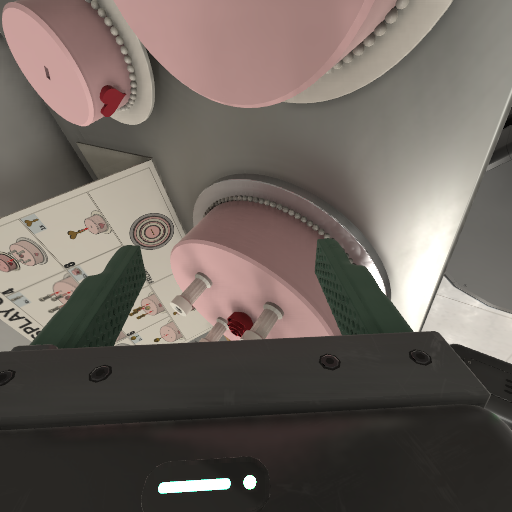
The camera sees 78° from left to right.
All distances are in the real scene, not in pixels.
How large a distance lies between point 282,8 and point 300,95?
0.096 m

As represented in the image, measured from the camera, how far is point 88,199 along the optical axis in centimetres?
42.3

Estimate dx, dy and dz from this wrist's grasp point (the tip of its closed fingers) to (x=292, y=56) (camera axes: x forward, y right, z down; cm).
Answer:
(-1.3, 3.1, -9.7)

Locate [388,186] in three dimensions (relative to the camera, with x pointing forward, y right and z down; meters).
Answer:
(0.268, 0.113, -0.060)

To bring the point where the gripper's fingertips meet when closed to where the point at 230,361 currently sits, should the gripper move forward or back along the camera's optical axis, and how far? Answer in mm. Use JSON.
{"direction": "back", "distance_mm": 93}

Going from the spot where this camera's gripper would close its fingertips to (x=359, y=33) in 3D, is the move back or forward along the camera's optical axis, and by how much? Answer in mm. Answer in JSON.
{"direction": "back", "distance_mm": 24}

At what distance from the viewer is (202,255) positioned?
1.131 ft

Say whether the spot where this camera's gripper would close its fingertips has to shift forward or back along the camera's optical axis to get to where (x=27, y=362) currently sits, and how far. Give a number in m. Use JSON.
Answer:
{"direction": "back", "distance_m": 0.092}

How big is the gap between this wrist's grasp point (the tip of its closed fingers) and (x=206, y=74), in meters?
0.111

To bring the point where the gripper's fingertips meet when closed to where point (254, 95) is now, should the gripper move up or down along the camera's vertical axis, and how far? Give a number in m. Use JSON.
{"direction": "up", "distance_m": 0.092}

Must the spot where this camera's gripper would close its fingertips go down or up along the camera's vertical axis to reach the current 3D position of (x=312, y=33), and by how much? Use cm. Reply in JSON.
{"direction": "up", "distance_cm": 10.0}

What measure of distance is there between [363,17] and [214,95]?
0.310 ft

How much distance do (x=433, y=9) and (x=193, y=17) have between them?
0.408ft

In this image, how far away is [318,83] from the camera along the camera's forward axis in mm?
218

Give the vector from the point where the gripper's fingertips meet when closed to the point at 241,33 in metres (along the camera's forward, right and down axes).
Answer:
(-0.008, 0.006, -0.112)

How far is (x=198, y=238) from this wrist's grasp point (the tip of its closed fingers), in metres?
0.177

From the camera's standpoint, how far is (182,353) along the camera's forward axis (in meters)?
0.073

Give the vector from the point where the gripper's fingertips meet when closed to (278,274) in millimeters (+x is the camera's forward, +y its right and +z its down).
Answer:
(130, 34, 16)

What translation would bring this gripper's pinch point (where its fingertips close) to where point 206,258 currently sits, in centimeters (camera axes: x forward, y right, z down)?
(18.1, -4.1, 0.1)

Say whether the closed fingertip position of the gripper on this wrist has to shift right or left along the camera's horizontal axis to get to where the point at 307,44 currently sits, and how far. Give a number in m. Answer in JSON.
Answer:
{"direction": "right", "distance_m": 0.037}
